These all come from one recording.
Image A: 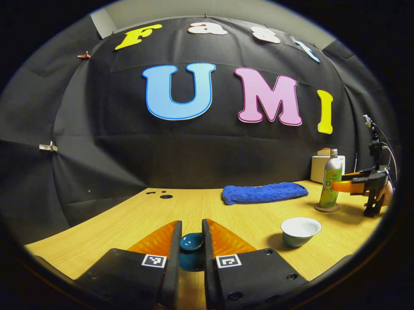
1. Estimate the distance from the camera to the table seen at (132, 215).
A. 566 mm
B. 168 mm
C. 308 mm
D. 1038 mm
C
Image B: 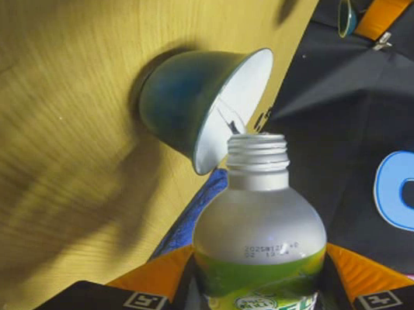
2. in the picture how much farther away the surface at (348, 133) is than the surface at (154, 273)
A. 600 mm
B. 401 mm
B
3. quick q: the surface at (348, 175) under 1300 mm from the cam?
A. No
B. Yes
B
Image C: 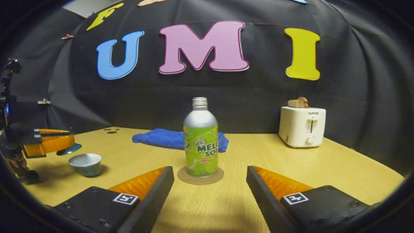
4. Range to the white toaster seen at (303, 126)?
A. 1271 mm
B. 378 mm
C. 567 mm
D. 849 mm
B
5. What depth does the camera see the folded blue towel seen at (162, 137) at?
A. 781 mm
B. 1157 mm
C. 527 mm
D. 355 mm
C
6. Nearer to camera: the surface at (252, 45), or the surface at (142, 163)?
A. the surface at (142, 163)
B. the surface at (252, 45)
A
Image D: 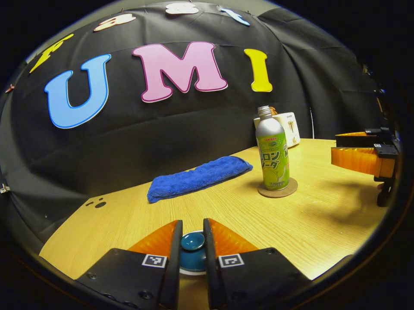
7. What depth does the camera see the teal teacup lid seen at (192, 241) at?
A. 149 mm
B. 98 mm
B
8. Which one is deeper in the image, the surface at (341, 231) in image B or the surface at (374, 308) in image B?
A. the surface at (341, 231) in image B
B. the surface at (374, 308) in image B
A
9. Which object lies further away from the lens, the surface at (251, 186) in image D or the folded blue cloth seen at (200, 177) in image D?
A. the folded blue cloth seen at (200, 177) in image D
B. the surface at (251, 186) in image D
A
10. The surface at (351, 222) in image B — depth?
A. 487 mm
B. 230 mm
A
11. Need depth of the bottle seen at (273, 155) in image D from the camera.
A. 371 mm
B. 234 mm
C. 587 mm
B
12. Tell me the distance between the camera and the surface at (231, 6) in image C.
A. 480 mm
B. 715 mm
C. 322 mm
A
